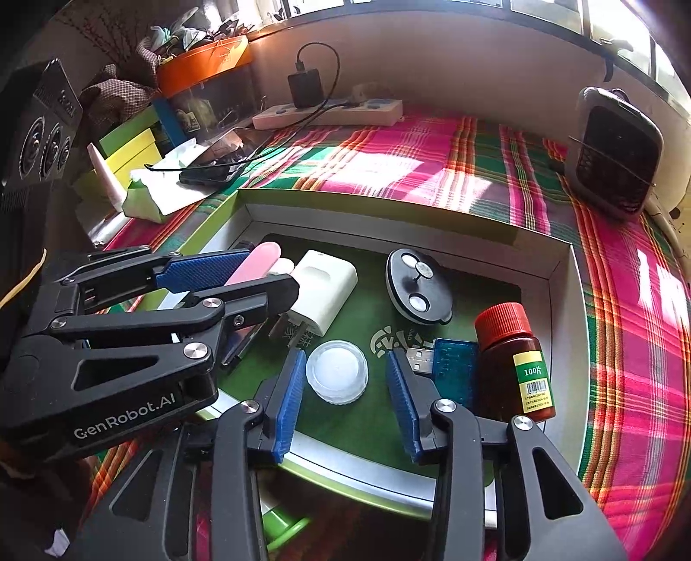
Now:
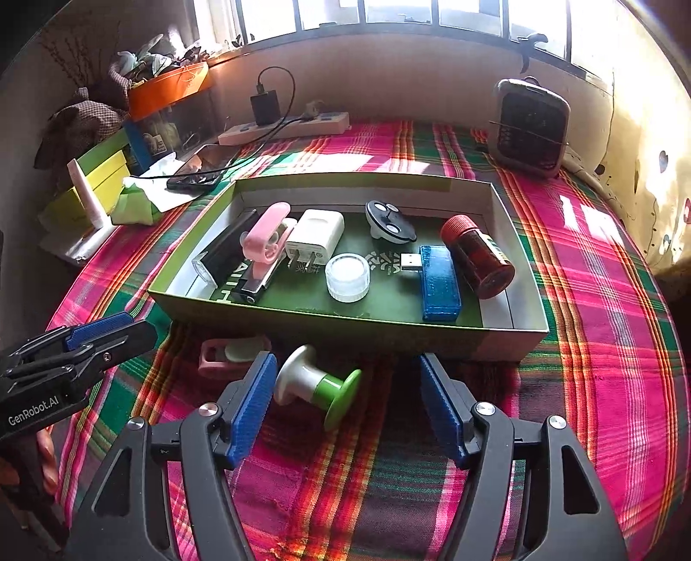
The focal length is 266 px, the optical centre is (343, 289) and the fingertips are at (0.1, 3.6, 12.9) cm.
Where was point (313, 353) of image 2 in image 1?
[270, 478]
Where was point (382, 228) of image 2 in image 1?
[400, 303]
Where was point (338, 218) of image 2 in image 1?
[346, 274]
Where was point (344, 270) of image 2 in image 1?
[331, 370]
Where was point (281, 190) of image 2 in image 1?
[293, 208]
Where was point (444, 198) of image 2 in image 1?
[500, 252]
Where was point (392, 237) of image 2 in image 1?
[413, 317]
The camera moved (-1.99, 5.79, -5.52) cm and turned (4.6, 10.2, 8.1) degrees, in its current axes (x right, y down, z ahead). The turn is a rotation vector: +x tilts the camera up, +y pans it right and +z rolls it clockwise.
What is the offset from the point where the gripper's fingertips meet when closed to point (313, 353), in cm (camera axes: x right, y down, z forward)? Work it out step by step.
Match in image 1: (270, 478)
Lens distortion: too large to triangulate
Estimated depth ≈ 12.6 cm
Right of the camera = (x − centre x) × depth / focal length = (313 − 343) × 12.6 / 266 = -1.4 cm
Down from the camera = (y − centre y) × depth / focal length = (353 − 289) × 12.6 / 266 = 3.0 cm
From the fingertips = (right, down, depth) − fingertips = (-1.4, 3.0, 12.6) − (0.1, 3.6, 12.9) = (-1.5, -0.6, -0.3) cm
Between the fingers? yes
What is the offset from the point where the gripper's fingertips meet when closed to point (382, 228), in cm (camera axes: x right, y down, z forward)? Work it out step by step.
Match in image 1: (400, 303)
Lens distortion: small
Without the rotation = (400, 303) rotated by (-4.6, -10.2, -8.1) degrees = (355, 319)
Shift in y = 319 − 228 = 91 px
Pixels from centre = 319 − 289 = 30 px
Depth = (focal length × move down − pixels from centre × move ahead) / shift = (266 × 5.79 − 30 × (-5.52)) / 91 = (1540.14 − (-165.6)) / 91 = 1705.74 / 91 = 18.7 cm
Right of the camera = (x − centre x) × depth / focal length = (382 − 343) × 18.7 / 266 = 2.7 cm
Down from the camera = (y − centre y) × depth / focal length = (228 − 289) × 18.7 / 266 = -4.3 cm
From the fingertips = (right, down, depth) − fingertips = (2.7, -4.3, 18.7) − (0.1, 3.6, 12.9) = (2.6, -7.9, 5.8) cm
Between the fingers? no
